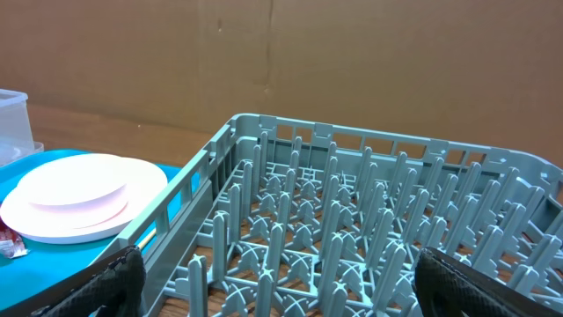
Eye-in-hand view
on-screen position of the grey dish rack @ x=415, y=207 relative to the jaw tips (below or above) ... above
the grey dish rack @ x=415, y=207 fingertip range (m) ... 0.281
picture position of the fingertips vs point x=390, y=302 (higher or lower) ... higher
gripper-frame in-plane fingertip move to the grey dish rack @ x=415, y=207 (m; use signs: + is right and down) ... [0.156, 0.117]
